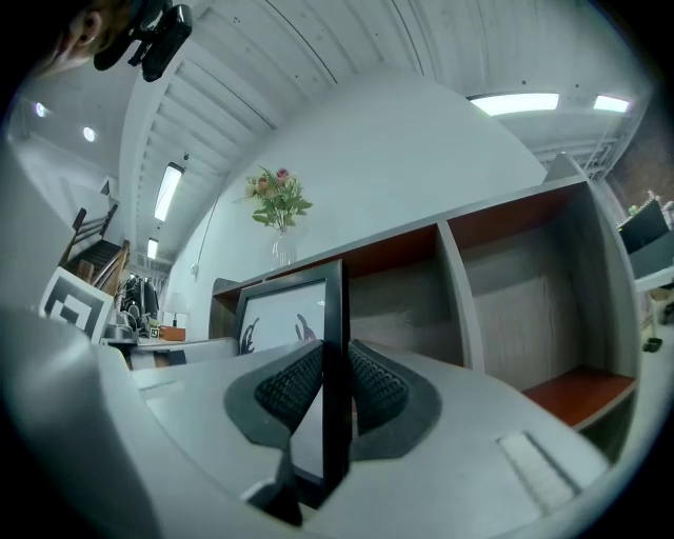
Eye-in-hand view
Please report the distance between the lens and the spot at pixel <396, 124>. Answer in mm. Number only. 413
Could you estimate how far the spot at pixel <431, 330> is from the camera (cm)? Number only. 24
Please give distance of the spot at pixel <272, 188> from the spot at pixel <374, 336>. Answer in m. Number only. 0.40
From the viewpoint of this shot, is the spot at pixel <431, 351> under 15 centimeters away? No
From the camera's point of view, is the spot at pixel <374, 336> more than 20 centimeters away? Yes
